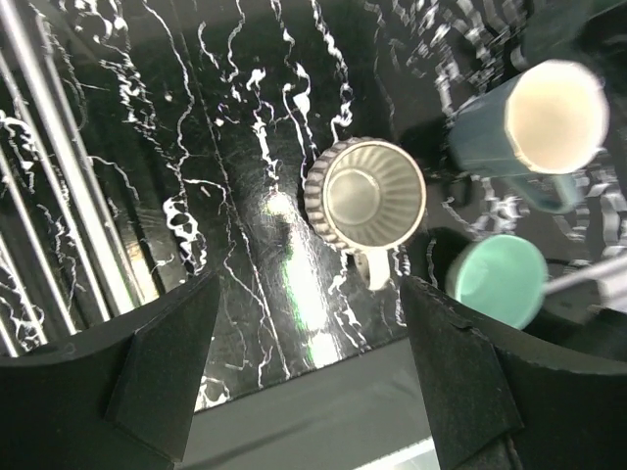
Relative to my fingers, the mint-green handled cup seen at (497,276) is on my right.
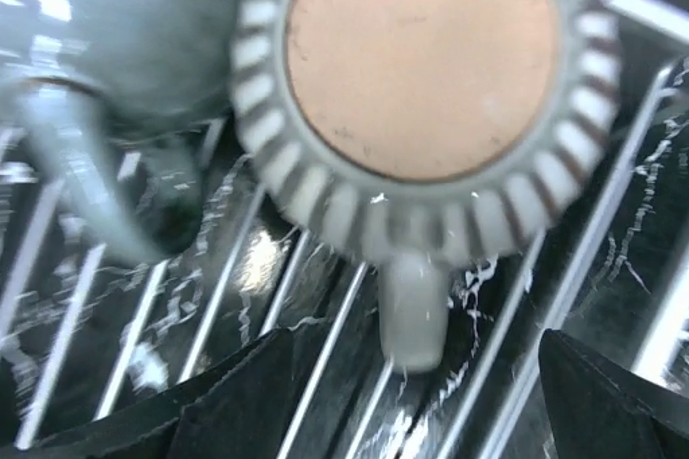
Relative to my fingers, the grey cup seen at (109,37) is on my left.
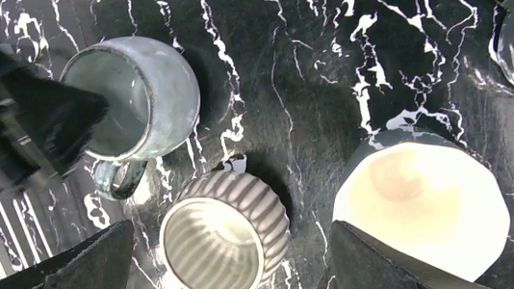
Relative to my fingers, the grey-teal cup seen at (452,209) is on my right.
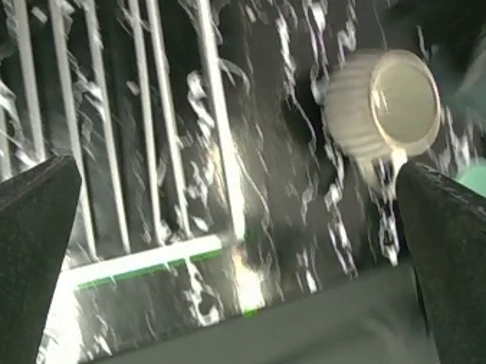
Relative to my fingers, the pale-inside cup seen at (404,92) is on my right.
